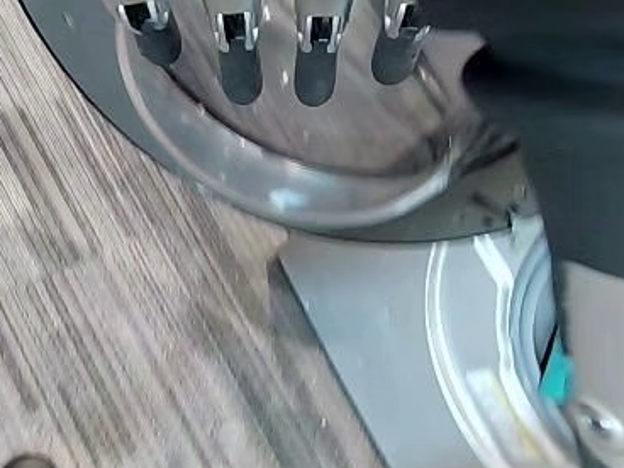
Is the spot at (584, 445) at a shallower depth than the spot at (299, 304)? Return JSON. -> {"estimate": true}
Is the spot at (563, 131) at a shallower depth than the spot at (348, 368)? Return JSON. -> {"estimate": true}
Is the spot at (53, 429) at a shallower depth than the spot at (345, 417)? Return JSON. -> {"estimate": true}
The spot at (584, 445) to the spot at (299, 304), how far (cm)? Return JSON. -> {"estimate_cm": 56.5}
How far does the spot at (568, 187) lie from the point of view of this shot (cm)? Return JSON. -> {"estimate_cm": 9.4}
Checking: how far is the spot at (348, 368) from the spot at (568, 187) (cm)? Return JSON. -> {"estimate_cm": 62.5}
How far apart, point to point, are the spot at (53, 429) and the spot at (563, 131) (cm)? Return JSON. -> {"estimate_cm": 58.9}
